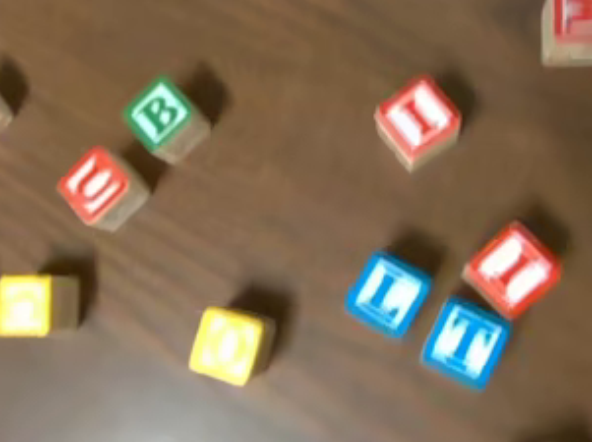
Taking depth into account, the yellow-faced cube seen at 235,332 and the red-faced cube seen at 514,268 are 0.131 meters apart.
Along the camera's viewing axis, the red-faced cube seen at 514,268 is 0.282 meters out.
A gripper closing on the yellow-faced cube seen at 235,332 needs an opening of about 0.034 meters.
In reality, the red-faced cube seen at 514,268 is 0.034 meters wide.
